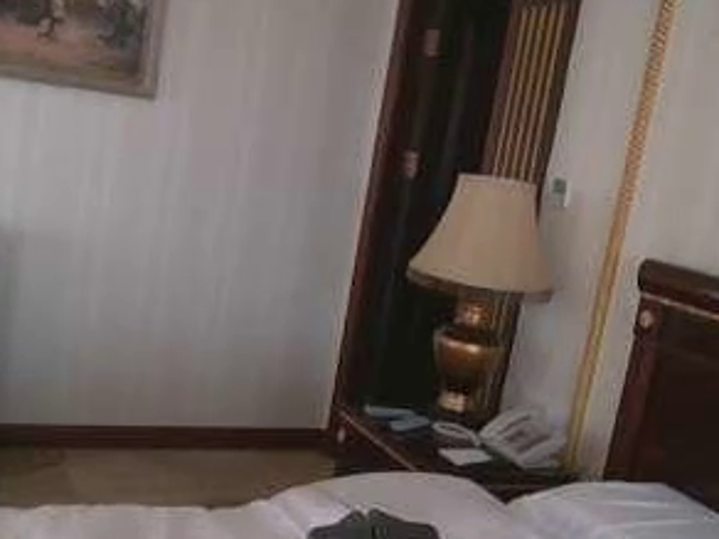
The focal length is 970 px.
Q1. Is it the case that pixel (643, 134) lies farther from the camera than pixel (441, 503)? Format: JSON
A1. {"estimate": true}

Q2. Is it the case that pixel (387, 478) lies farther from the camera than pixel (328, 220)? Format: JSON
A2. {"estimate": false}

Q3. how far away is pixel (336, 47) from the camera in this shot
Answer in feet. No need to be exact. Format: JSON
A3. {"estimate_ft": 13}

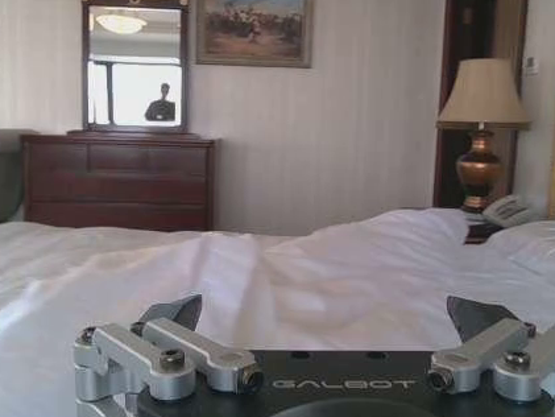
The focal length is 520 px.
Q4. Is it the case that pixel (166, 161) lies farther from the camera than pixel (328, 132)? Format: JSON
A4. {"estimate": false}

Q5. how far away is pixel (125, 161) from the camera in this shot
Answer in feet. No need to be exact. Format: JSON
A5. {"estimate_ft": 10}

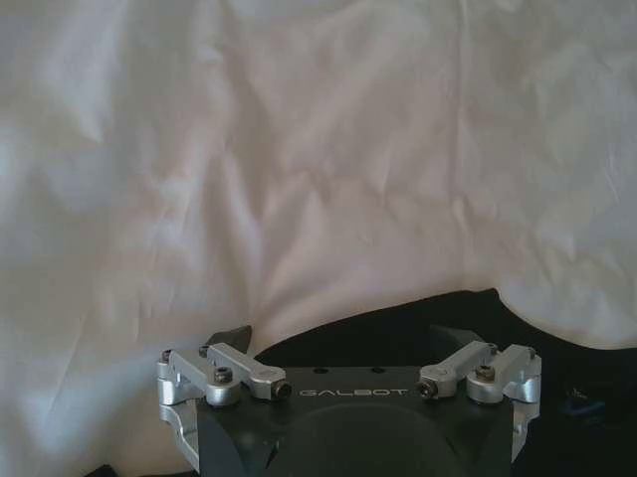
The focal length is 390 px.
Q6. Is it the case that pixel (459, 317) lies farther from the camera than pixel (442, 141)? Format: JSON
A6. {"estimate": false}

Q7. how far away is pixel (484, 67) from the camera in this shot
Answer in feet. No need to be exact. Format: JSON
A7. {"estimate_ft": 1}

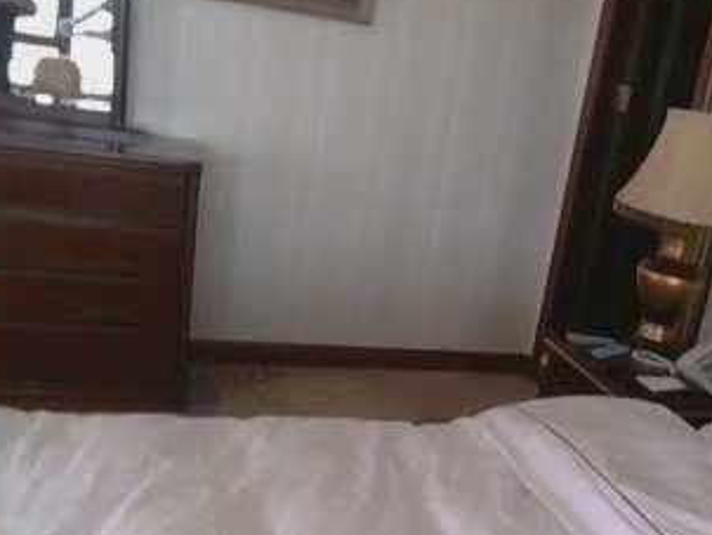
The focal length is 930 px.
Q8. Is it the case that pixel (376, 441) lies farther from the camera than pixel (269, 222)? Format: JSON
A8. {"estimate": false}

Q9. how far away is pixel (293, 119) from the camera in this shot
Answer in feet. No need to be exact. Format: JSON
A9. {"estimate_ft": 12}

